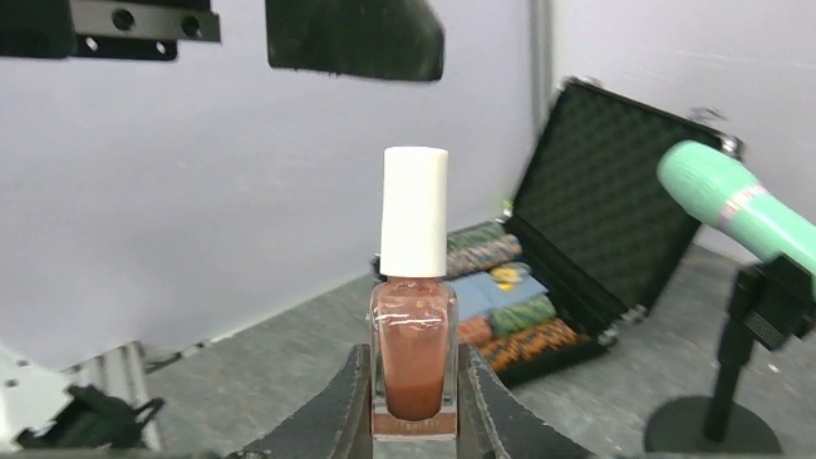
Query: Would the nail polish bottle @ (413, 299) have a smaller row number than the white cap @ (417, 166) in an image array where row 0 is the top?
Result: no
Query: In a Cartesian frame with y pointing up over the image, would subtracting the y of the white cap @ (417, 166) from the y of the nail polish bottle @ (413, 299) give a negative or positive number?
Result: negative
